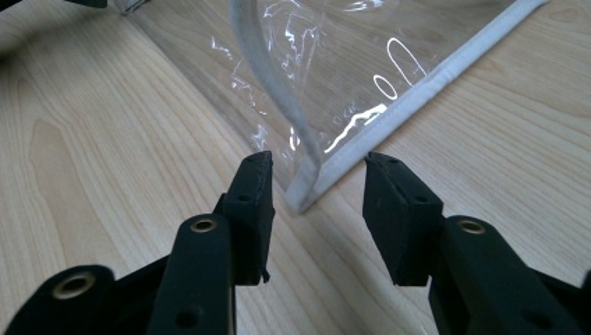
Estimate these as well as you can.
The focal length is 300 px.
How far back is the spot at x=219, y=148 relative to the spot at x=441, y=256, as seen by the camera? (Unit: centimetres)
Close to 10 centimetres.
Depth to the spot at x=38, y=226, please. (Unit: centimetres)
Somewhere near 16 centimetres.
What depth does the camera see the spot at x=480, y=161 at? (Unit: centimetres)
14 centimetres, roughly.
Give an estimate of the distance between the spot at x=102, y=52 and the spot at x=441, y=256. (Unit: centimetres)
They're about 27 centimetres apart.
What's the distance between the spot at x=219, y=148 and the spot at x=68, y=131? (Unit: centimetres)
Best guess: 11 centimetres.
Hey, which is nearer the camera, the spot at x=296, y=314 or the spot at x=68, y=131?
Closer: the spot at x=296, y=314
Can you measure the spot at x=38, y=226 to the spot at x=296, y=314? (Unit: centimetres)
approx 15 centimetres
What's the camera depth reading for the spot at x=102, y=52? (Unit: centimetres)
Depth: 23 centimetres.
